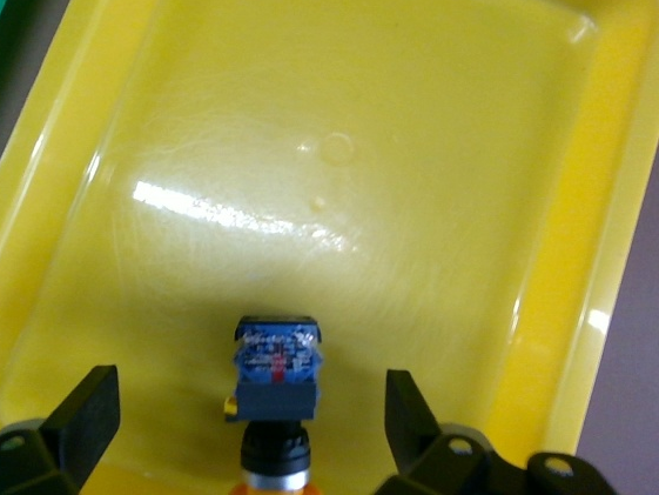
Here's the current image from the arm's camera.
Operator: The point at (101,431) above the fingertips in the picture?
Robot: No
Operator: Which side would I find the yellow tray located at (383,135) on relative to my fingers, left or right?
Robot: Right
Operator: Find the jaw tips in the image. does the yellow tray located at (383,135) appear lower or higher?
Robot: Higher
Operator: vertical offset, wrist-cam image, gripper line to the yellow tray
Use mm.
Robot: Up: 91 mm
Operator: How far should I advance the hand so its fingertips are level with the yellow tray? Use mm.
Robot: 71 mm
